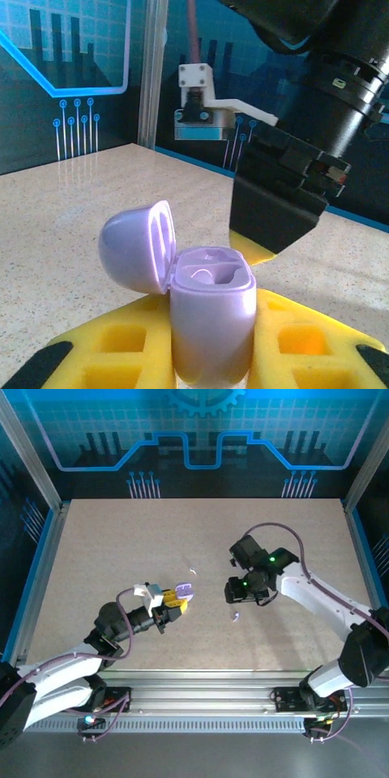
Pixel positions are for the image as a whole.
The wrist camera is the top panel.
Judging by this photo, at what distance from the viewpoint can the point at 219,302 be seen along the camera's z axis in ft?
0.213

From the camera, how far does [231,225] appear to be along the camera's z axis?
208mm

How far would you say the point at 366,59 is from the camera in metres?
0.182

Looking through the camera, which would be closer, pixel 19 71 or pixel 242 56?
pixel 19 71

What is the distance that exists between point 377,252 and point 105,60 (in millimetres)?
705

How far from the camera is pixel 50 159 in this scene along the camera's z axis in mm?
703

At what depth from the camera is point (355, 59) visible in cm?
18.4

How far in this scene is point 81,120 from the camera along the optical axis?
0.741 metres

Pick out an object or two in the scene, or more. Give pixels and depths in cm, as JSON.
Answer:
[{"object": "charging case", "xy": [212, 325], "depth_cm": 6.5}]

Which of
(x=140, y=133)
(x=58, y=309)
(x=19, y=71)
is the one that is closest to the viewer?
(x=58, y=309)

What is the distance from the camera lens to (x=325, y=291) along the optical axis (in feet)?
1.401

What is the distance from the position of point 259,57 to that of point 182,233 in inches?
17.99

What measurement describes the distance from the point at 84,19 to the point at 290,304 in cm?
75.2

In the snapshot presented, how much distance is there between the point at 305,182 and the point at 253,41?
0.620m

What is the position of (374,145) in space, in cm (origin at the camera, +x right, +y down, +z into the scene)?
(37.4, -10.2, 63.4)

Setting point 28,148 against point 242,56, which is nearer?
point 28,148

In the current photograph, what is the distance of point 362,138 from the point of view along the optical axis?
0.643m

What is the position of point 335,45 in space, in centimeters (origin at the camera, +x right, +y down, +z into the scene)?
(8.7, -9.1, 18.8)
